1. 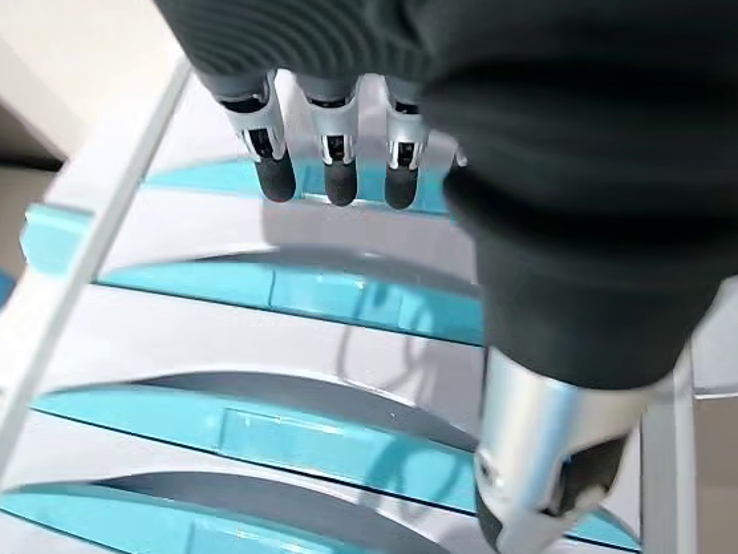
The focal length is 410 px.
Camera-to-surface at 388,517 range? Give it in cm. 22.2 cm
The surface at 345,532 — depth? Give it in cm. 22.1 cm
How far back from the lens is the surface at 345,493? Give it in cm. 23.0 cm
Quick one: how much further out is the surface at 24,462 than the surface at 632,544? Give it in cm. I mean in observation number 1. 6.3 cm
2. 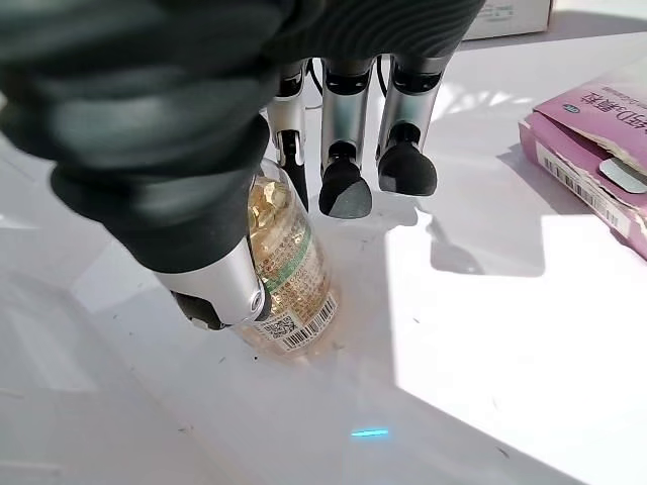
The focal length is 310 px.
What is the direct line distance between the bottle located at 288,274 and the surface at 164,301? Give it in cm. 12.8 cm
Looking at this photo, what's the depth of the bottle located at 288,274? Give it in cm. 10.5 cm
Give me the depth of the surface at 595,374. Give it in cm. 10.1 cm
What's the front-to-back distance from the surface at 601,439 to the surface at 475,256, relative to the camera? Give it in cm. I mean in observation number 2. 4.5 cm
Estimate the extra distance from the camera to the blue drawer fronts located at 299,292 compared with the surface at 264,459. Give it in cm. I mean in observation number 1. 5.6 cm
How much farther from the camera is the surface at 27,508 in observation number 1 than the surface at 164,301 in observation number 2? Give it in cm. 5.8 cm
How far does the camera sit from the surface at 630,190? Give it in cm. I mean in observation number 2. 10.5 cm
